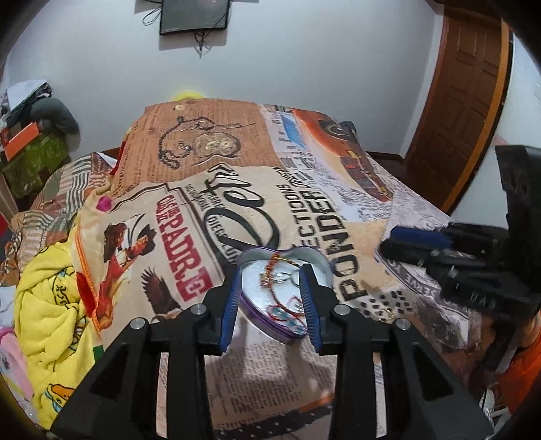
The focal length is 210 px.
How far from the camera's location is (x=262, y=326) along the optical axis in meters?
0.175

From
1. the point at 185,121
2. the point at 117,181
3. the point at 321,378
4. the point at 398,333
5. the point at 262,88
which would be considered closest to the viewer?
the point at 398,333

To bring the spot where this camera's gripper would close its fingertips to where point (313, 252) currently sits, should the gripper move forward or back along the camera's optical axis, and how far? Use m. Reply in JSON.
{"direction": "forward", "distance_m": 0.091}

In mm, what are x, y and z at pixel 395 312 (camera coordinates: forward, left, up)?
(215, -162, -122)

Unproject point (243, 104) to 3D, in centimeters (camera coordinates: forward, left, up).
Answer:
(65.5, 9.8, 40.3)

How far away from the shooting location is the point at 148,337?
6.0 centimetres

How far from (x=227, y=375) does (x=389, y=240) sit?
0.181m

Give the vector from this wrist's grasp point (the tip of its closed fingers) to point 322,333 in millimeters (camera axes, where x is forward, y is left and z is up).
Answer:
(-60, -20, -10)

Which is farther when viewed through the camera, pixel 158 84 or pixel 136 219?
pixel 158 84

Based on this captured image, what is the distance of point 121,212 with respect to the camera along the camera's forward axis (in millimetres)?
332

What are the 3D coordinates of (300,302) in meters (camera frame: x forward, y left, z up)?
(0.186, -0.027, -0.080)

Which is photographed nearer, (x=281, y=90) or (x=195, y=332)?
(x=195, y=332)

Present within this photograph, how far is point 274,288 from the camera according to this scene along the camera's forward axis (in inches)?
7.54

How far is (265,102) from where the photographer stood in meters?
1.271

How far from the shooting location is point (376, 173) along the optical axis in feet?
1.837

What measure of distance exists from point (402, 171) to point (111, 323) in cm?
236.0

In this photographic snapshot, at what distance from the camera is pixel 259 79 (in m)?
1.139

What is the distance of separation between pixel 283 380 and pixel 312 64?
1.575 metres

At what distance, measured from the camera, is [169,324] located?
6.9 cm

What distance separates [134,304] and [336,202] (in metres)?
0.321

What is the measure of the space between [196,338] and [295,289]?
14.4 cm

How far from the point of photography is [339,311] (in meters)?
0.077

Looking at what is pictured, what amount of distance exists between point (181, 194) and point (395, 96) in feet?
6.551

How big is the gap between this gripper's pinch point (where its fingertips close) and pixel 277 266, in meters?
0.076

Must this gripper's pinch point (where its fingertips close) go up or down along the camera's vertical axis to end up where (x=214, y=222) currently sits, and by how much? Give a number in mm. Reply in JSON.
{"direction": "up", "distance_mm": 29}

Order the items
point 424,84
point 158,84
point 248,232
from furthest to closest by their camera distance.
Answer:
point 424,84 > point 158,84 > point 248,232

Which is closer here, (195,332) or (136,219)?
(195,332)
